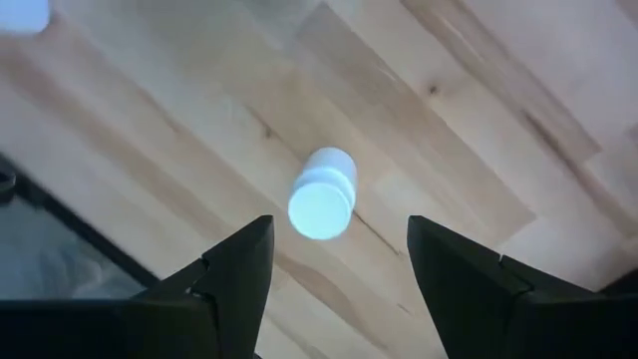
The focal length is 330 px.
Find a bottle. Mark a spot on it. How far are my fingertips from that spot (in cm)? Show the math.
Where the fingertips would meet: at (348, 233), depth ≈ 10.9 cm
Bottle: at (324, 194), depth ≈ 17.4 cm
Ahead = object depth − fingertip depth = 17.4 − 10.9 = 6.5 cm
Right of the fingertips ≈ -0.7 cm
Down from the fingertips ≈ -0.9 cm
Total distance = √(ahead² + right² + down²) = √(6.5² + (-0.7)² + (-0.9)²) = 6.6 cm
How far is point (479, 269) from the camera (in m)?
0.069
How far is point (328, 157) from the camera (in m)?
0.217
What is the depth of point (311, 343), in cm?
30.2
